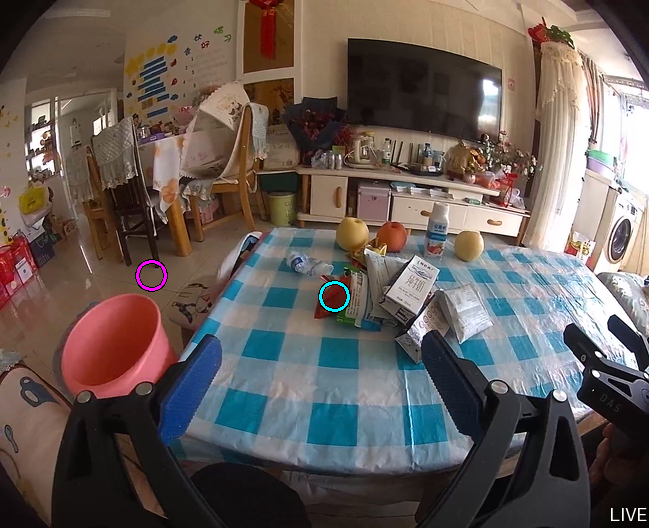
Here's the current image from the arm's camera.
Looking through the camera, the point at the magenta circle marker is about 129.5 centimeters away.
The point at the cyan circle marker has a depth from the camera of 39.7 centimeters.
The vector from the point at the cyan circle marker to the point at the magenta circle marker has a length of 140.6 centimeters.
